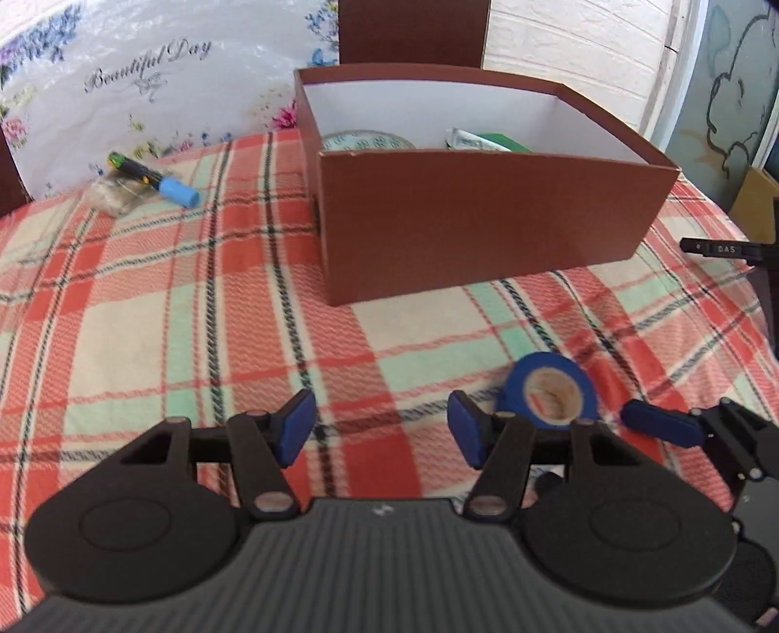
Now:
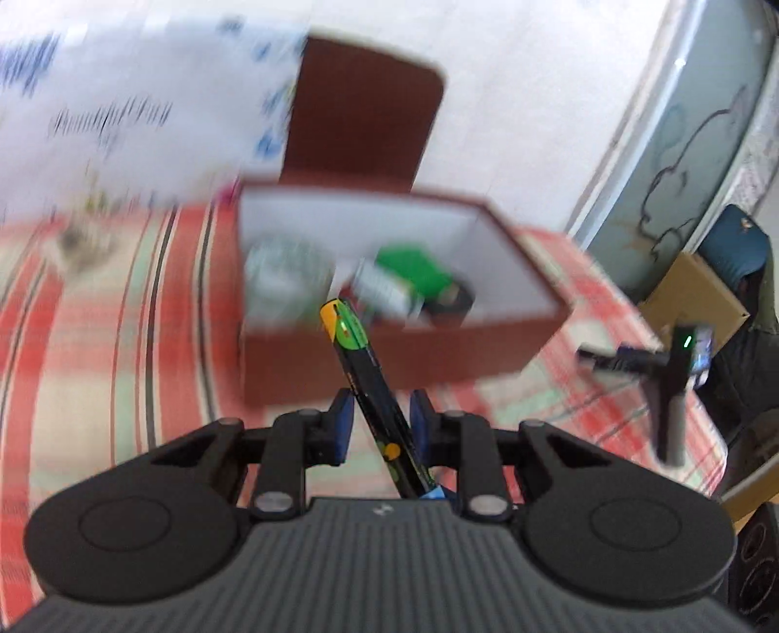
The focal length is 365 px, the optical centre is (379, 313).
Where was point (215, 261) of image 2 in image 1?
[282, 170]
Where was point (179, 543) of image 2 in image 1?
on the gripper
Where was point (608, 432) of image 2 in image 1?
[730, 323]
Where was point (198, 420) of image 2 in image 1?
[273, 320]
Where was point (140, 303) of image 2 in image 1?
[200, 218]
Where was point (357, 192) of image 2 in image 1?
[426, 76]
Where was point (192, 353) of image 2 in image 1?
[262, 253]
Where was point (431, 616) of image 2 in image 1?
on the gripper
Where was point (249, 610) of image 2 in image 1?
on the gripper
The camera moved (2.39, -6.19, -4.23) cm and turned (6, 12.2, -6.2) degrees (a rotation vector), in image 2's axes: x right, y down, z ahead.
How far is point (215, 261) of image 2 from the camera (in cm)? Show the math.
Same point in image 1: (282, 170)
Lens distortion: too large to triangulate
Depth ≈ 35.3 cm
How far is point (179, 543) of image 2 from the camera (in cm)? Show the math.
Same point in image 1: it moves with the camera, so can't triangulate
Depth ≈ 4.4 cm
